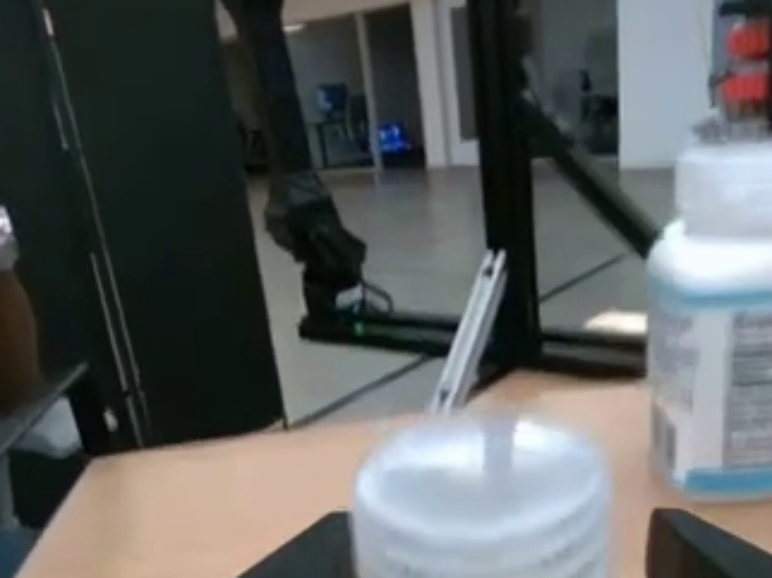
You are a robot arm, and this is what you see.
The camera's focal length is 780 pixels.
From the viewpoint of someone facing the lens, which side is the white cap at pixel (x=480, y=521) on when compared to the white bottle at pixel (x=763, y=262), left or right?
right
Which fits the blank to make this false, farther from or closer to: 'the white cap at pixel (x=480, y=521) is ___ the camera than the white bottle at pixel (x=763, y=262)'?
farther from
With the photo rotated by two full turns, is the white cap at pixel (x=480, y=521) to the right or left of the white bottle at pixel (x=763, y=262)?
left
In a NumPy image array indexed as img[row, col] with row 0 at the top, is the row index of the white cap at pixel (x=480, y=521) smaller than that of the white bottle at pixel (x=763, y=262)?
no
